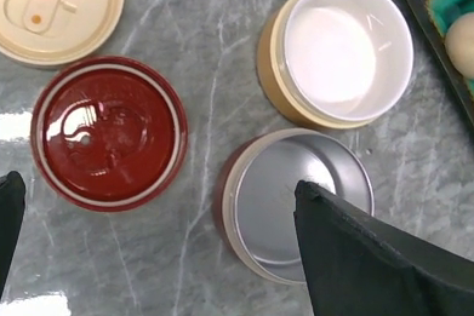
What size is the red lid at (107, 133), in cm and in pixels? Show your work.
Actual size ≈ 11.8 cm
Endpoints: (30, 133), (187, 133)
Apparent size = 187 − 30 = 157 px
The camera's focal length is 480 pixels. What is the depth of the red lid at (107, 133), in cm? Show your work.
Distance from the camera = focal length × actual size / apparent size = 480 × 11.8 / 157 = 36.1 cm
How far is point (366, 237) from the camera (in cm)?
9.5
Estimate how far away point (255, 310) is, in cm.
38.7
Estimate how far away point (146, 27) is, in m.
0.384
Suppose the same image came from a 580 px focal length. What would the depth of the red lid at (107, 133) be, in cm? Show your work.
Distance from the camera = focal length × actual size / apparent size = 580 × 11.8 / 157 = 43.6 cm
